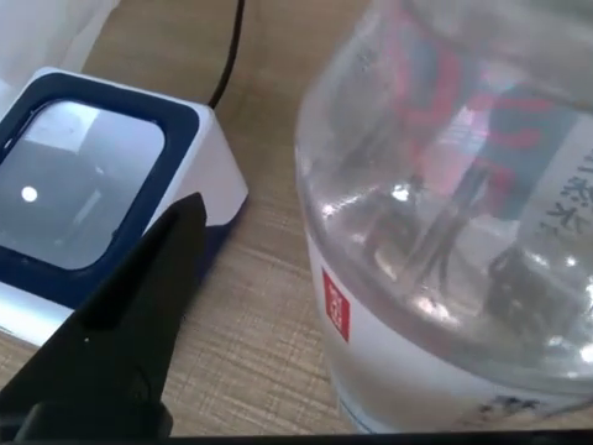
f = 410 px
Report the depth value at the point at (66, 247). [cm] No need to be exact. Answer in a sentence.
The distance from the camera to the point at (66, 247) is 15cm.
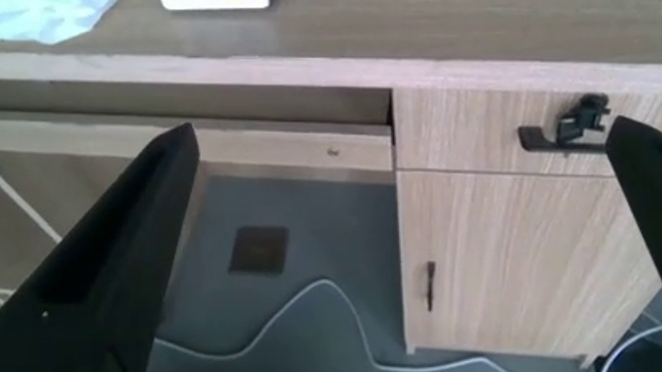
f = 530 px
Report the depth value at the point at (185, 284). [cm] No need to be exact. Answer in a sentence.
The distance from the camera to the point at (185, 284) is 108cm.
